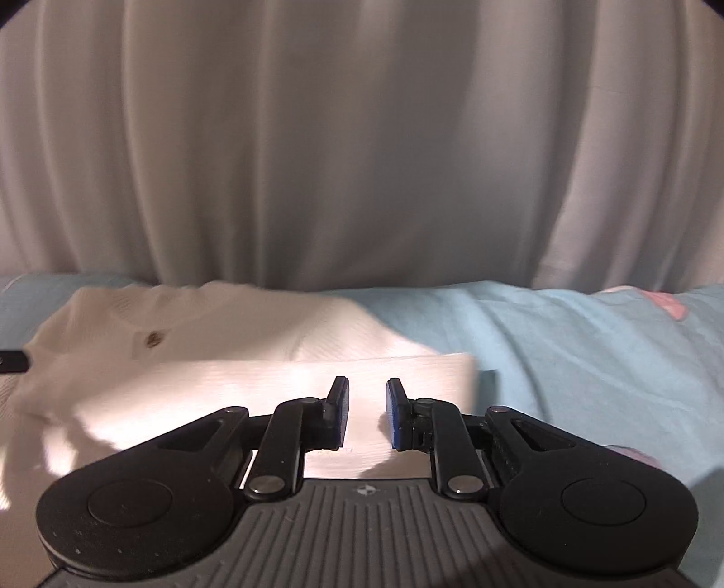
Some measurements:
Measured from the camera, the light blue sheet at column 566, row 353 is 21.2 cm away.
Between pixel column 532, row 127 and pixel column 442, row 351, the one lying at greater depth is pixel column 532, row 127.
Going straight from the light blue sheet at column 566, row 353 to pixel column 442, row 351 covers 9.4 cm.
